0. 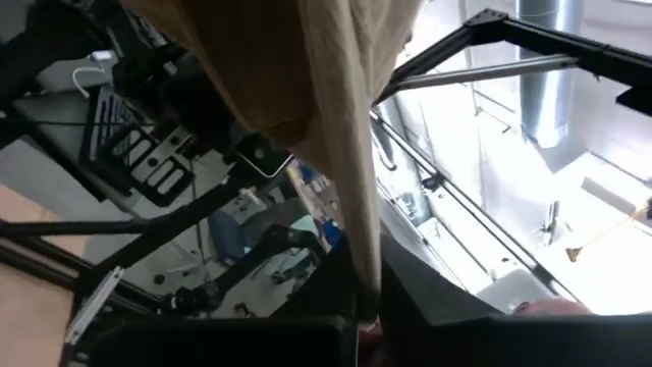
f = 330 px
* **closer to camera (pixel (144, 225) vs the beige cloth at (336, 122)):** the beige cloth at (336, 122)
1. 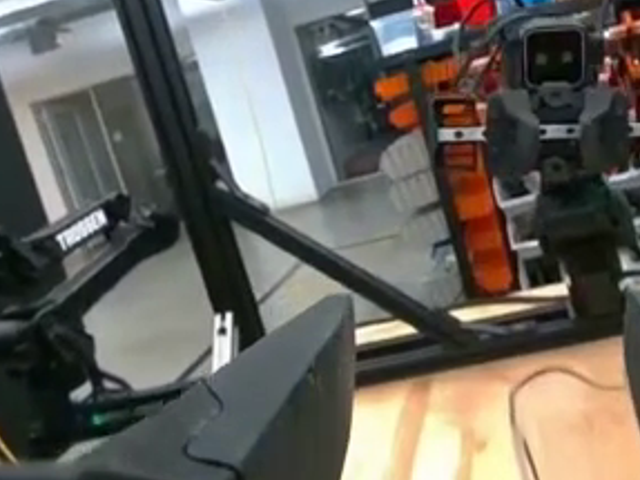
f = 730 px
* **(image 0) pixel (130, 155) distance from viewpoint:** 227 mm
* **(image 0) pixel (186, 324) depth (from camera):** 35 mm
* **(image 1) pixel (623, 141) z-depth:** 475 mm
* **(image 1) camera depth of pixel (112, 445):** 66 mm
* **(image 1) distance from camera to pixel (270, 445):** 68 mm
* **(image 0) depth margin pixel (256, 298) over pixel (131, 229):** 2804 mm
